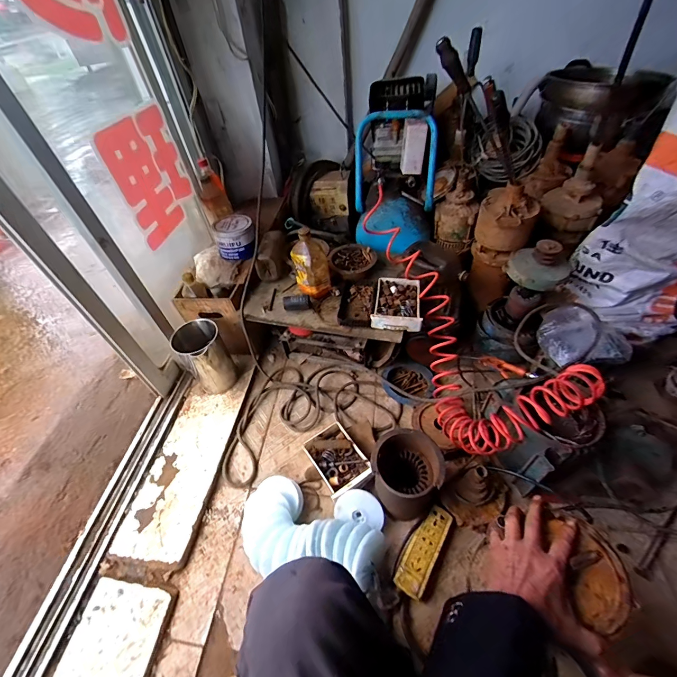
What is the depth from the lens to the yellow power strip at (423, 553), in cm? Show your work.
Edge pixels: (439, 506), (404, 593)
True size across the view ~ 20.2 cm
Size in the image = sqrt((439 - 404)**2 + (593 - 506)**2) = 94 px
Focal length ~ 340 px
Distance = focal length * true size / size in the image = 340 * 20.2 / 94 = 73.1 cm
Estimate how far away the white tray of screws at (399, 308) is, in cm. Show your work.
Edge pixels: (396, 278), (396, 331)
True size across the view ~ 14.4 cm
Size in the image = 331 - 278 = 53 px
Distance = focal length * true size / size in the image = 340 * 14.4 / 53 = 92.4 cm
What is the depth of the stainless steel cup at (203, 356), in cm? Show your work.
Edge pixels: (187, 322), (220, 394)
True size across the view ~ 24.1 cm
Size in the image = sqrt((220 - 187)**2 + (394 - 322)**2) = 79 px
Distance = focal length * true size / size in the image = 340 * 24.1 / 79 = 103.7 cm
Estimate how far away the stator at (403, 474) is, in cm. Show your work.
Edge pixels: (408, 428), (408, 521)
True size across the view ~ 20.1 cm
Size in the image = 521 - 428 = 93 px
Distance = focal length * true size / size in the image = 340 * 20.1 / 93 = 73.5 cm
